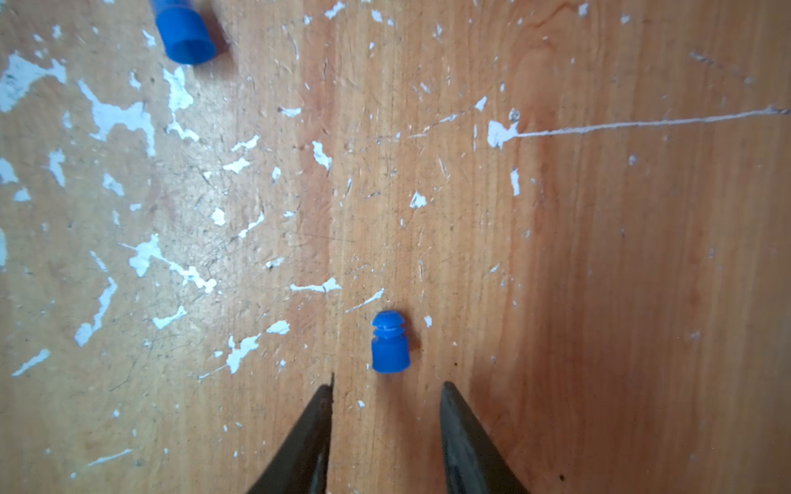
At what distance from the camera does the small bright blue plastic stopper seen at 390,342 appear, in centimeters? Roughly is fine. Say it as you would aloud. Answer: Twelve centimetres.
